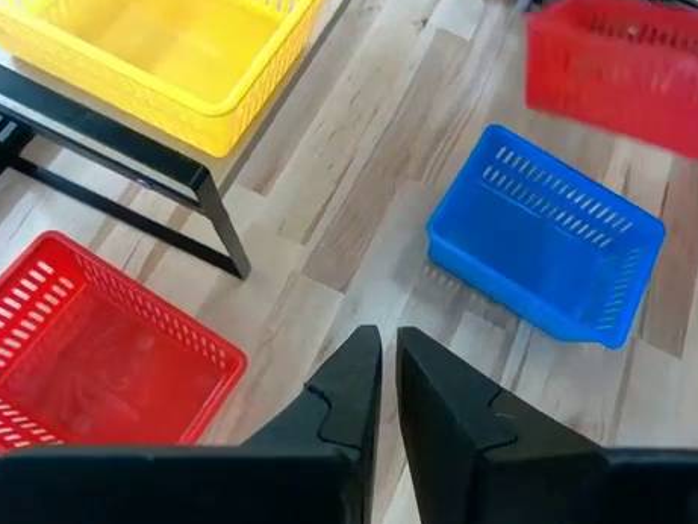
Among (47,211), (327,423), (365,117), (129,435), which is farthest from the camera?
(365,117)

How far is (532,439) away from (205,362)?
311 millimetres

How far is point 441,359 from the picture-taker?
86 mm

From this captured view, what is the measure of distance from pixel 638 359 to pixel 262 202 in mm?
324

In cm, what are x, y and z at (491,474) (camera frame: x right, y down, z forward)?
(1.6, 2.4, 5.6)

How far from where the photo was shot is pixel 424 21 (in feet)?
1.585

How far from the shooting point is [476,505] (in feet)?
0.197

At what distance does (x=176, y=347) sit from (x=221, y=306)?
4.2 centimetres

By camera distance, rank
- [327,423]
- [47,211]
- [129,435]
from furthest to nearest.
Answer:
[47,211], [129,435], [327,423]

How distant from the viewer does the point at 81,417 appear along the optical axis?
1.050 ft

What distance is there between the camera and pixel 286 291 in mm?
370

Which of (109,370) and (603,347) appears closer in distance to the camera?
(109,370)

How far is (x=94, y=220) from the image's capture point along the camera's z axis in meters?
0.370

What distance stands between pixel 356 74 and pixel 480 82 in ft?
0.392

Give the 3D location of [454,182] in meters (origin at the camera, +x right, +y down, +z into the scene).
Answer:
(0.076, -0.057, 0.354)

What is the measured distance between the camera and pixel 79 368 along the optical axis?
0.330 m

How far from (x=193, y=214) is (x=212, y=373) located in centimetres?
12.5

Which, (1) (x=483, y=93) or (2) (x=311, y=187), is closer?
(2) (x=311, y=187)

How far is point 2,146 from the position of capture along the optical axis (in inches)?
14.21

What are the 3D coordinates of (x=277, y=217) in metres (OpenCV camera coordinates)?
(-0.057, -0.035, 0.390)

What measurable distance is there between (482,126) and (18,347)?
15.91 inches

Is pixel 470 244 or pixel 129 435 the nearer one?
pixel 129 435

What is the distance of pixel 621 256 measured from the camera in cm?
38.6
